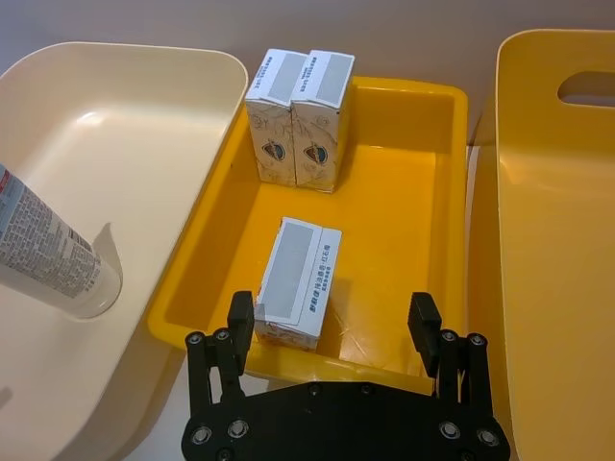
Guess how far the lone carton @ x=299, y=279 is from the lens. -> 19.3 centimeters
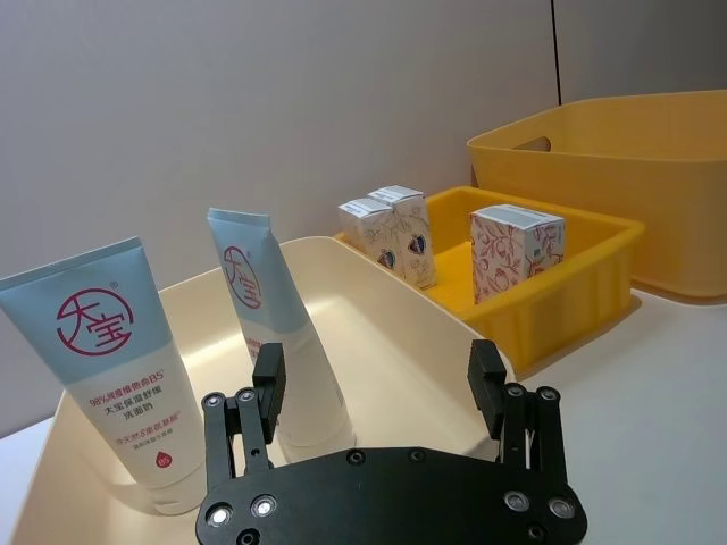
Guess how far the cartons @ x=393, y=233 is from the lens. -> 43.2 centimeters
